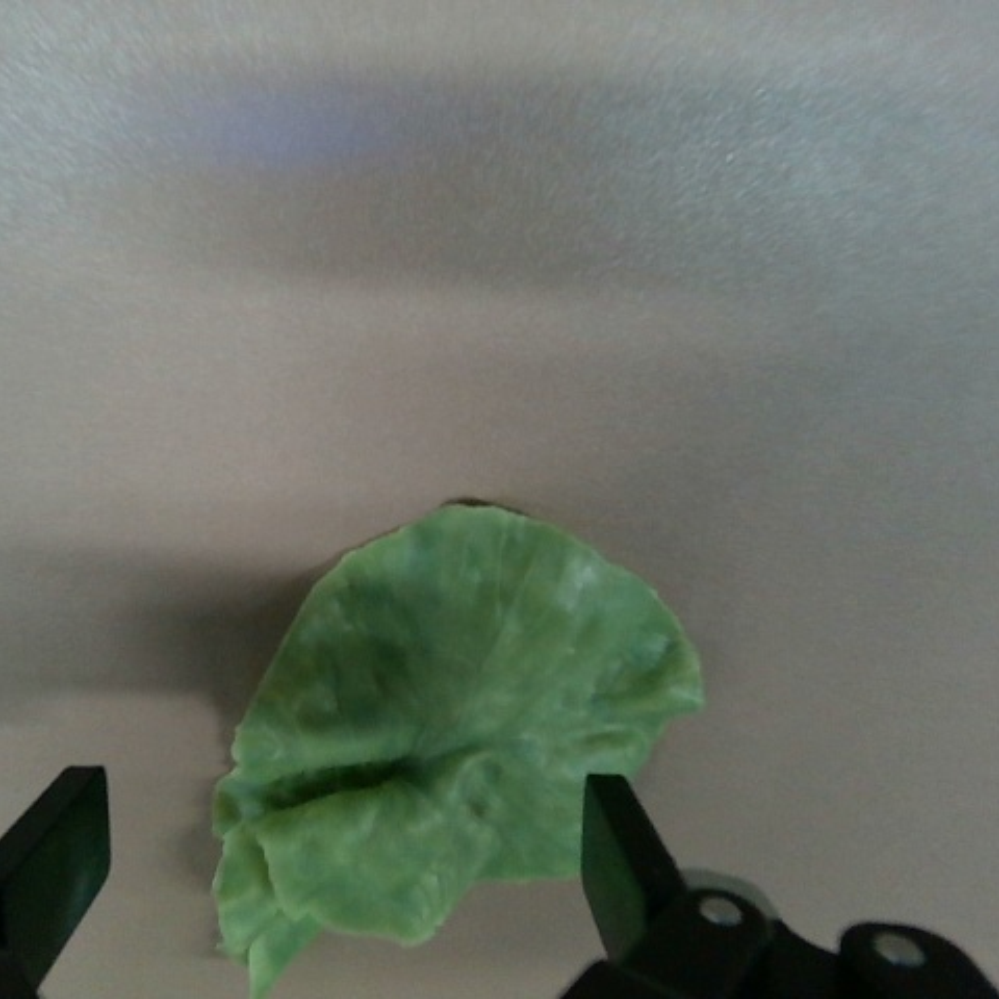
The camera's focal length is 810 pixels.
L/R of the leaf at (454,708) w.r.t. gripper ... right
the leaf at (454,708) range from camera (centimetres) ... 18.5
